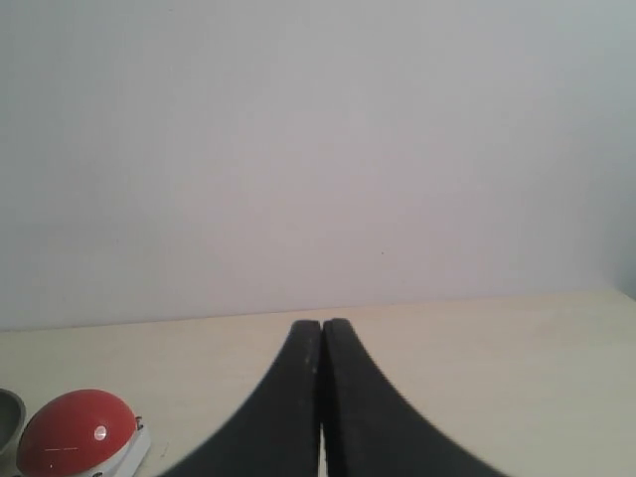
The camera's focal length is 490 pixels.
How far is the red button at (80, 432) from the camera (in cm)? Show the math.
True size ≈ 9.6 cm
Endpoints: (23, 432), (149, 432)
Size in the image = 149 - 23 = 126 px
Depth = focal length * true size / size in the image = 490 * 9.6 / 126 = 37.3 cm
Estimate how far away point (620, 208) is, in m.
0.638
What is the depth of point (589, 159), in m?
0.609
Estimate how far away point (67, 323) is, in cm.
62.9
